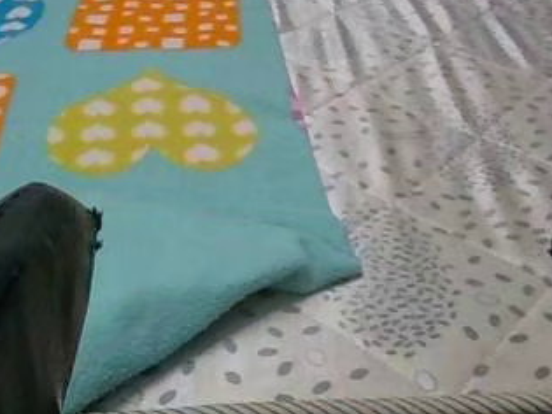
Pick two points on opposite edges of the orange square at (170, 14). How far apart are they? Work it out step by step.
Real size ≈ 13.9 cm
Edges: (72, 17), (238, 13)
Apparent size = √((238 - 72)² + (17 - 13)²) = 166 px
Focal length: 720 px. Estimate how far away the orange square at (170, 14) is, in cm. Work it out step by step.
Depth = focal length · real size / apparent size = 720 · 13.9 / 166 = 60.3 cm
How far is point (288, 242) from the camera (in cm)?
35.5
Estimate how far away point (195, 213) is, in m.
0.384
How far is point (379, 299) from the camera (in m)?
0.350
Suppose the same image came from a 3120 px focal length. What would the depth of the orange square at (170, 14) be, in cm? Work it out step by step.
Depth = focal length · real size / apparent size = 3120 · 13.9 / 166 = 261.3 cm
